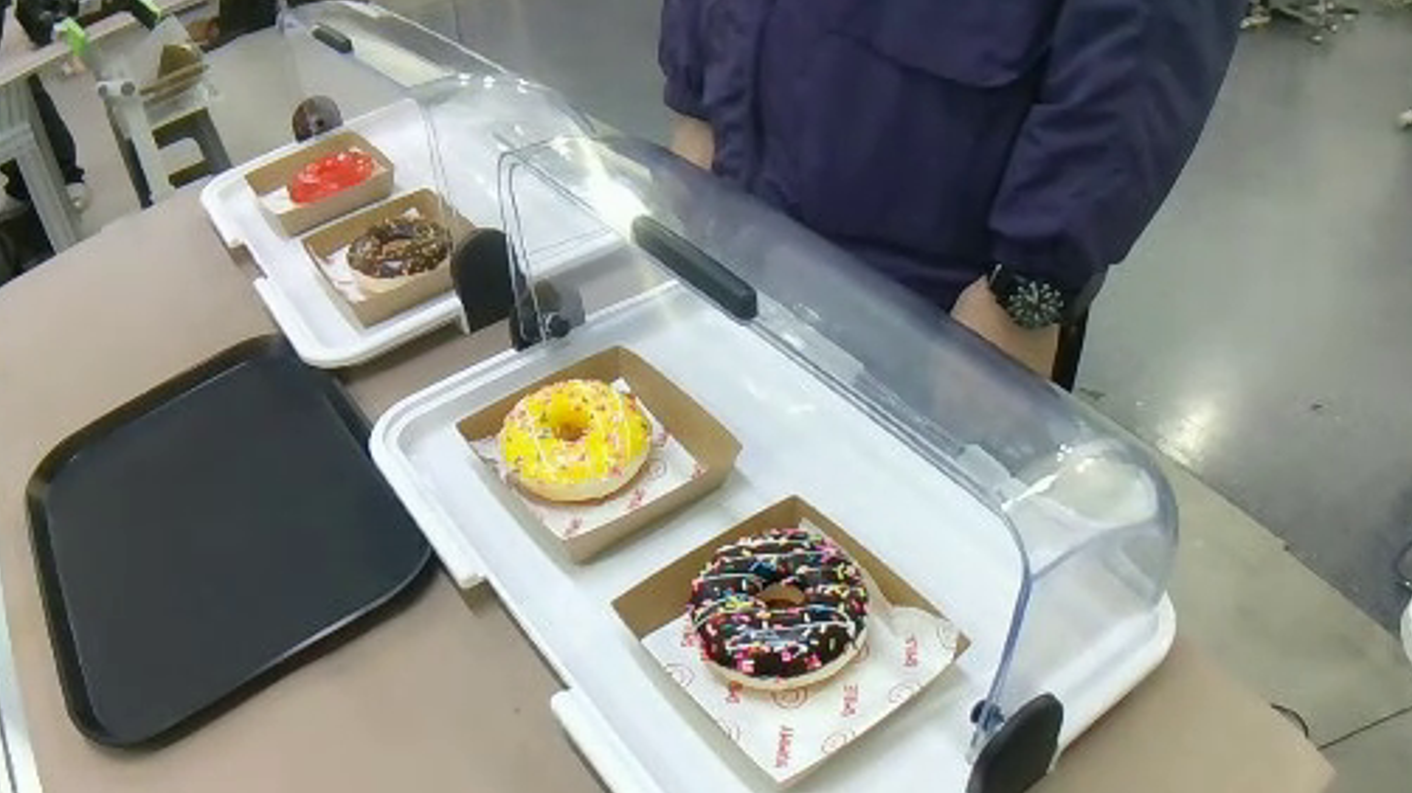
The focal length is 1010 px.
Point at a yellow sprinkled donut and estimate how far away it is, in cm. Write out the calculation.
Pixel: (578, 431)
Opposite edges: (499, 440), (648, 440)
Size in pixels = 648 − 499 = 149 px
Actual size ≈ 9.5 cm
Depth = focal length × actual size ÷ size in pixels = 1010 × 9.5 ÷ 149 = 64.4 cm
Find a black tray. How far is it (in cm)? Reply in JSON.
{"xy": [220, 535], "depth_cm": 62.9}
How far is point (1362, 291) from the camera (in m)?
2.373
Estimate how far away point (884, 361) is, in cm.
40.4
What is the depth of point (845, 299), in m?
0.436
